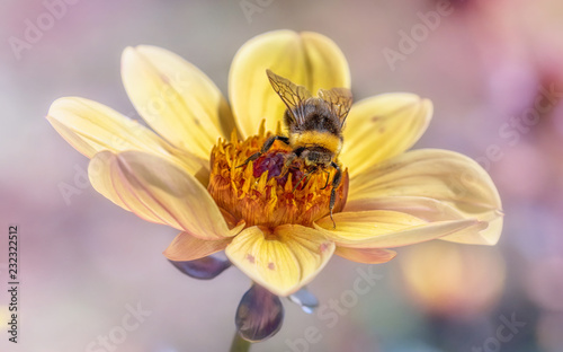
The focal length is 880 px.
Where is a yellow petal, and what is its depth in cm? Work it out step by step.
Position in the image: (385, 229)
Opposite edges: (318, 229), (476, 221)
Span in pixels = sqrt((476 - 318)^2 + (229 - 221)^2) = 158 px
Real span ≈ 2.4 cm
Distance = focal length * real span / span in pixels = 880 * 2.4 / 158 = 13.4 cm
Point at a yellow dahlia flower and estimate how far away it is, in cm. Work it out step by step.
Position in the image: (257, 190)
Opposite edges: (51, 119), (500, 213)
Span in pixels = sqrt((500 - 51)^2 + (213 - 119)^2) = 459 px
Real span ≈ 7.4 cm
Distance = focal length * real span / span in pixels = 880 * 7.4 / 459 = 14.2 cm
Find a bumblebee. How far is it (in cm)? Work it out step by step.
Position in the image: (311, 129)
Opposite edges: (301, 86), (334, 226)
Span in pixels = sqrt((334 - 301)^2 + (226 - 86)^2) = 144 px
Real span ≈ 2.2 cm
Distance = focal length * real span / span in pixels = 880 * 2.2 / 144 = 13.4 cm
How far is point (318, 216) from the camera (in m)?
0.137
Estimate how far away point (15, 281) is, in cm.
14.8
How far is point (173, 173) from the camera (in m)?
0.115
